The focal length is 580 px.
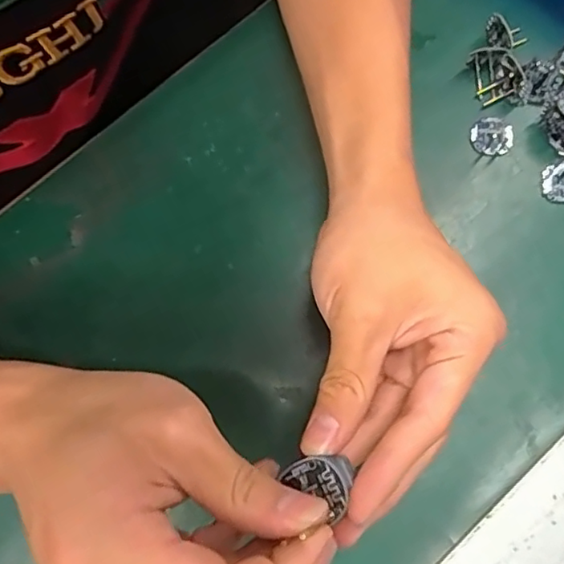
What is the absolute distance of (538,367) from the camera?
0.982 feet

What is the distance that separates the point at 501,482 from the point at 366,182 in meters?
0.172

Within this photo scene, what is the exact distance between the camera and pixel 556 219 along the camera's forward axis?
0.313m

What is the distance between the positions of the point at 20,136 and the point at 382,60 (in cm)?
18.5

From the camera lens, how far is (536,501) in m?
0.283

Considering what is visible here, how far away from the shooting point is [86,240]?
33.3 centimetres

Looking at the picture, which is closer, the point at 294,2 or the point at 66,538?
the point at 66,538

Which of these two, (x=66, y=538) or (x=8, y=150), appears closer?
(x=66, y=538)

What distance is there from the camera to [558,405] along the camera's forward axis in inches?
11.47

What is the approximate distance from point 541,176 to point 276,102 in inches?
6.29

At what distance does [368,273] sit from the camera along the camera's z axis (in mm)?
217

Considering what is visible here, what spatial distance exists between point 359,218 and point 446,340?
0.061m

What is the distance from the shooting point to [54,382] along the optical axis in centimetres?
23.0

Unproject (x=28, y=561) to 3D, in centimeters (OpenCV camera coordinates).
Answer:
(-12.5, 14.0, 31.1)

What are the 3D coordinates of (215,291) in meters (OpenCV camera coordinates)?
(-0.034, 0.005, 0.317)

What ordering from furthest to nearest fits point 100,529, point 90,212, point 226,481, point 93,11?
1. point 90,212
2. point 93,11
3. point 226,481
4. point 100,529

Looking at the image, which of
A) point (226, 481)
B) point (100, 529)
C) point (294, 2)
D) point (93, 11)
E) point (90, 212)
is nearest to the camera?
point (100, 529)

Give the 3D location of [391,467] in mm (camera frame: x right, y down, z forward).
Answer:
(39, 65, 198)

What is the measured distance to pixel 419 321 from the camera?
212 mm

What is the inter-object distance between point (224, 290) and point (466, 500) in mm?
168

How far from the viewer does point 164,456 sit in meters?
0.194

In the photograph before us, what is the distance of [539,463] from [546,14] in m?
0.266

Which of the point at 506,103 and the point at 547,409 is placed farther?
the point at 506,103
